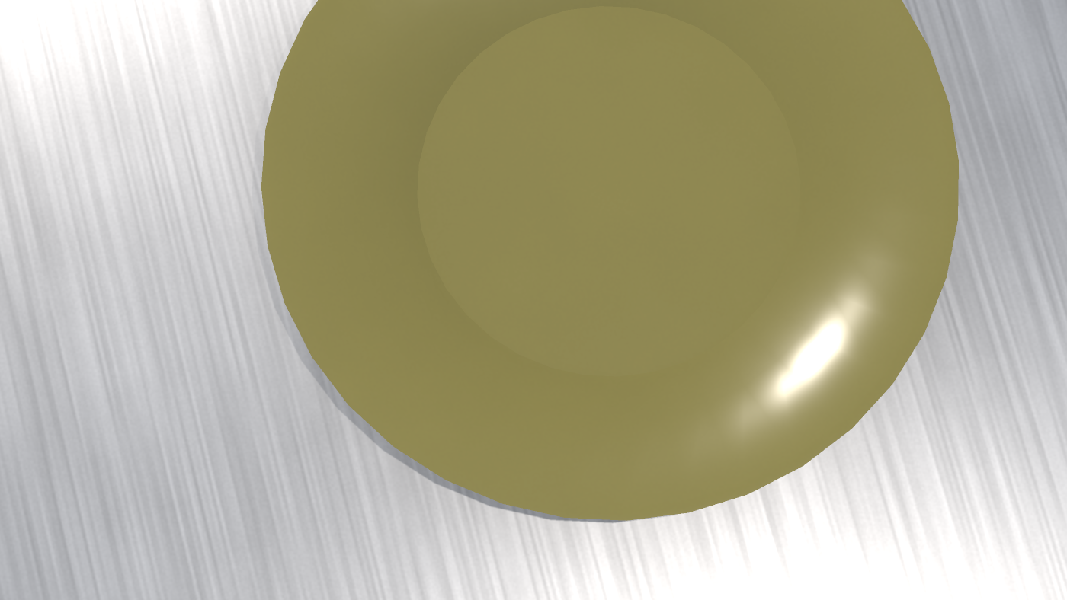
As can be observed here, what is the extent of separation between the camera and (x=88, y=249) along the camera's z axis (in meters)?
0.595

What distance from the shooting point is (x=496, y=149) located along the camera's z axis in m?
0.596

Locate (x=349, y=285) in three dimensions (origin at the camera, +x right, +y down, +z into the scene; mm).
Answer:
(-40, -3, 580)

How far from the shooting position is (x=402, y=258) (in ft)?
1.926

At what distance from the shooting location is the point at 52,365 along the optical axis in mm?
589

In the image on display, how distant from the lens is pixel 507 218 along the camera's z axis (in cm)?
59.2

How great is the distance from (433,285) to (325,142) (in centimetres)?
3.9

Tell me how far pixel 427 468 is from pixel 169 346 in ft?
0.208

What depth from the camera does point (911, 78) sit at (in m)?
0.588

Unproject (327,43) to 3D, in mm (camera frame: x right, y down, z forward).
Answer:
(-46, -57, 590)

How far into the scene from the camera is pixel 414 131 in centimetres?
59.5

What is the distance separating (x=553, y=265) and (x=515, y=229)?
0.038ft

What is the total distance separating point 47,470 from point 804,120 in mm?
184

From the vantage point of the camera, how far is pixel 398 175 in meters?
0.592

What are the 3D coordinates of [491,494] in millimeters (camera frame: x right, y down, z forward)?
(-9, 41, 567)

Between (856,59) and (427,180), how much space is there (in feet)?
0.324

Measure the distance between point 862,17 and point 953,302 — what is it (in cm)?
6.6

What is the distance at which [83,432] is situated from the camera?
0.586 metres
